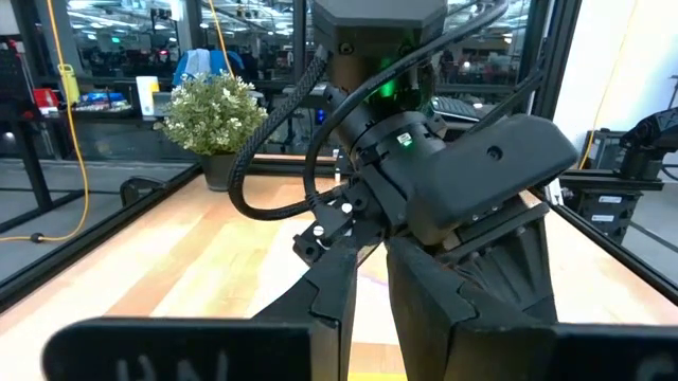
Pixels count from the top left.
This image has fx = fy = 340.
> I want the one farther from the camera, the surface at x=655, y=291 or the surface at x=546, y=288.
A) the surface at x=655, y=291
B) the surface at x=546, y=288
A)
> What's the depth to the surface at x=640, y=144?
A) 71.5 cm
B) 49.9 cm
A)
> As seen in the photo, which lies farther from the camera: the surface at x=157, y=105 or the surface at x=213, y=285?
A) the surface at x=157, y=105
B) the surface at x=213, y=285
A)
